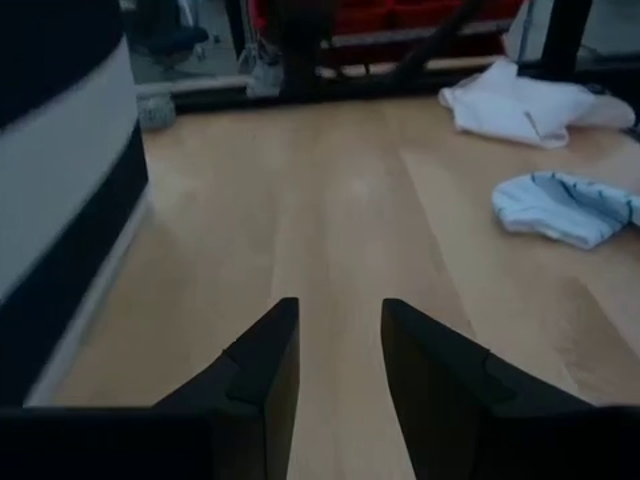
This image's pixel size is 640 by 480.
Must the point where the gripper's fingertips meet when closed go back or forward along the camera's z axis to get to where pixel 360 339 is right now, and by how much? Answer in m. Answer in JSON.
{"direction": "forward", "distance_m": 0.157}

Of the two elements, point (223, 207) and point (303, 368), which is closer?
point (303, 368)

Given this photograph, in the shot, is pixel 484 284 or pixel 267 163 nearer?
pixel 484 284

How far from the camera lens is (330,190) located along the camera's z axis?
42.0 centimetres

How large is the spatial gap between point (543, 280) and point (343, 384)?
0.161 m

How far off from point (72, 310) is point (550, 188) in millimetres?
364

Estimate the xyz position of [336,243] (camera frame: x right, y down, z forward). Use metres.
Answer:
(0.013, 0.003, 0.348)

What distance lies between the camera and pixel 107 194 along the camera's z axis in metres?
0.305

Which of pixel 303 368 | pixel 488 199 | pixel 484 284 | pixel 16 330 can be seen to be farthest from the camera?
pixel 488 199

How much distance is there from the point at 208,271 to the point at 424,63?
0.455m

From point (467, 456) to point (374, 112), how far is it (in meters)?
0.559

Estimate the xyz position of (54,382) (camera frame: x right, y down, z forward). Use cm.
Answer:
(-15.5, 8.3, 24.3)

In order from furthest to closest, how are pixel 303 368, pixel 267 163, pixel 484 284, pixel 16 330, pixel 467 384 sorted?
pixel 267 163, pixel 484 284, pixel 303 368, pixel 16 330, pixel 467 384

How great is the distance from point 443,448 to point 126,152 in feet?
1.103

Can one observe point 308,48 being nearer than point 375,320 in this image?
No

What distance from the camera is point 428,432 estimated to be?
3.07 inches

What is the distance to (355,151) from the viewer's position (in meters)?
0.488

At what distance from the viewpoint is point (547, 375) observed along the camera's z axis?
239mm

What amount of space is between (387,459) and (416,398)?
143 millimetres

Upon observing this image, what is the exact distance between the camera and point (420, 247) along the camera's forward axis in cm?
33.8

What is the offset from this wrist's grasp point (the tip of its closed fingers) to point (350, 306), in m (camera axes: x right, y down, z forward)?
(0.014, 0.024, 0.180)

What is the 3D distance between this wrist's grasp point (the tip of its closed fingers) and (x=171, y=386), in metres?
0.175

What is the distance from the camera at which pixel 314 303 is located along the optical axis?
294mm

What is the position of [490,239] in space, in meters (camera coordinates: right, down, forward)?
(0.132, 0.000, 0.341)

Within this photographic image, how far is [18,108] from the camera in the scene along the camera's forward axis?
190 millimetres

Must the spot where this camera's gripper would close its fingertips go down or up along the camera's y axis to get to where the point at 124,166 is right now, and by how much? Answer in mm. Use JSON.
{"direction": "up", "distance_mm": 80}

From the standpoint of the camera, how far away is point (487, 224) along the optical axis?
0.356 meters
